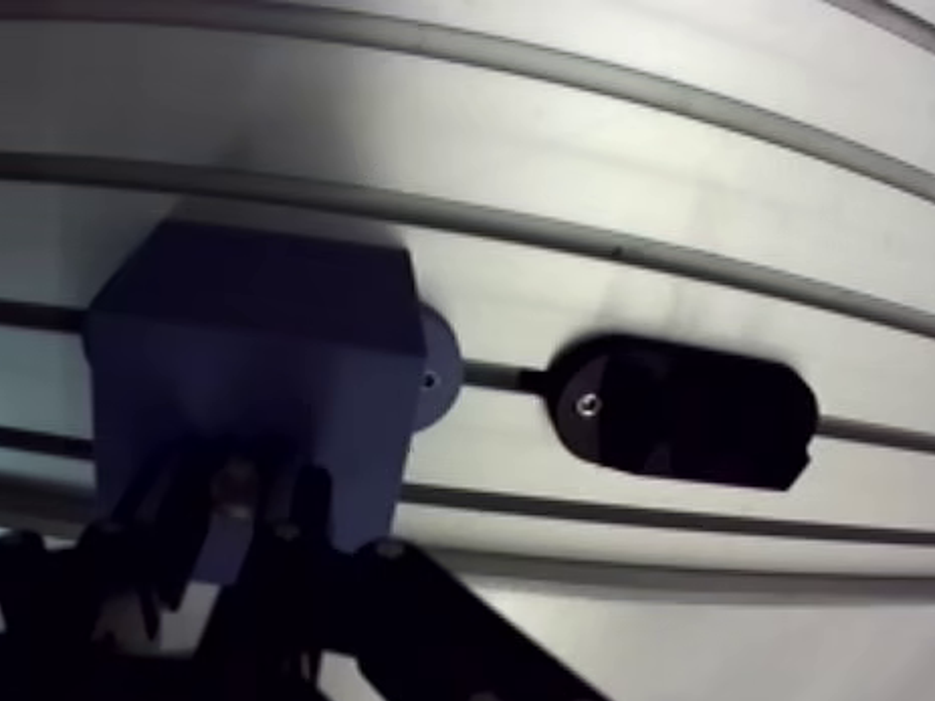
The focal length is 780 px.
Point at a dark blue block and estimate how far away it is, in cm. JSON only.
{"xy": [255, 336], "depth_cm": 16.7}
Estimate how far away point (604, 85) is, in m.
0.21
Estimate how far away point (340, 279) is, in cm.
19.8
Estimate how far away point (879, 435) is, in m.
0.27
